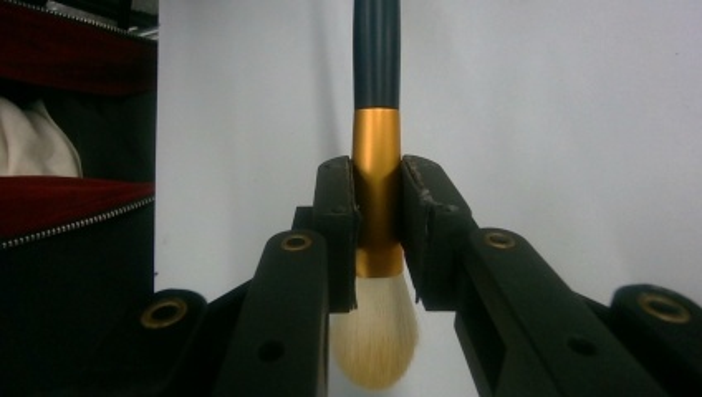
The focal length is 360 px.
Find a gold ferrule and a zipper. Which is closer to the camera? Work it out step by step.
Gold ferrule: at (376, 121), depth ~ 8.6 cm
Zipper: at (103, 217), depth ~ 22.8 cm
Compare the depths: 8.6 < 22.8
Closer to the camera: gold ferrule
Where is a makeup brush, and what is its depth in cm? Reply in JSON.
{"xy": [373, 333], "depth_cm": 9.1}
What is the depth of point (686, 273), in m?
0.172
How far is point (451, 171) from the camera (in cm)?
20.8
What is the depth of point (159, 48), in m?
0.276
